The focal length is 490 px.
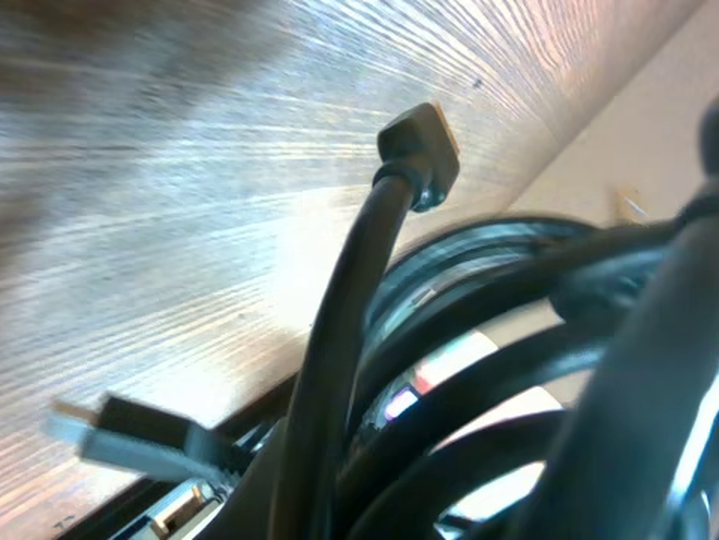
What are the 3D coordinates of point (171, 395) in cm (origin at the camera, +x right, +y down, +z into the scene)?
(-9.0, 6.0, 22.7)

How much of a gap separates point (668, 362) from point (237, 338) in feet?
0.690

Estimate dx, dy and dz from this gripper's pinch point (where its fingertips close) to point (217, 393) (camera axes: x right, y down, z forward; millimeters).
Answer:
(-82, 44, 205)

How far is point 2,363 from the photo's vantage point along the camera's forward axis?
108 millimetres

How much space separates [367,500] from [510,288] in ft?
0.141

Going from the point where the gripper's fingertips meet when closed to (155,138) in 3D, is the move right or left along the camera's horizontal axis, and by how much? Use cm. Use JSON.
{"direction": "left", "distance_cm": 3.3}

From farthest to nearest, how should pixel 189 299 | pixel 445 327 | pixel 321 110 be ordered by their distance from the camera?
pixel 189 299 > pixel 321 110 > pixel 445 327

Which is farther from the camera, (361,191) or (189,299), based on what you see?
(361,191)

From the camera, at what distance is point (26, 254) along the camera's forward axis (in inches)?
3.48

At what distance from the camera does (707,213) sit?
0.218 ft

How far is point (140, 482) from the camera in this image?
32.2cm

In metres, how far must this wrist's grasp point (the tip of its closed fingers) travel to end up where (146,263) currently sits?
0.067

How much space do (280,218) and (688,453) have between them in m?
0.138

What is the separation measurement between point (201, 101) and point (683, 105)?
87.3cm

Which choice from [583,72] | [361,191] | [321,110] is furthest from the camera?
[583,72]

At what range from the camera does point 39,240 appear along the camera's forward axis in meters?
0.089

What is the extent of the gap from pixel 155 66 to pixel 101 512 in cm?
31.8

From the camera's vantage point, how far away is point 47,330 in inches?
4.41

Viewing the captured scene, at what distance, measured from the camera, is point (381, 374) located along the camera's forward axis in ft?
0.284

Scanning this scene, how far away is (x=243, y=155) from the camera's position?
0.121 metres

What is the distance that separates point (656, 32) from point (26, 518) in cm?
72.4

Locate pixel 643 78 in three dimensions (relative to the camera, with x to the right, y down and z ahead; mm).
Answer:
(439, -296, 778)

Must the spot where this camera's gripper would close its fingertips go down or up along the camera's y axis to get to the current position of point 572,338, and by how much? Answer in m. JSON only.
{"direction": "up", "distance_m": 0.023}

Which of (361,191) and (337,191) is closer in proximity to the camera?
(337,191)

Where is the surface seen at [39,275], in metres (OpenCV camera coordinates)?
(-0.066, 0.001, 0.096)

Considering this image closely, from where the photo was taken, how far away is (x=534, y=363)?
8.2 cm

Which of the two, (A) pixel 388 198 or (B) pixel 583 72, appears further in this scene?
(B) pixel 583 72
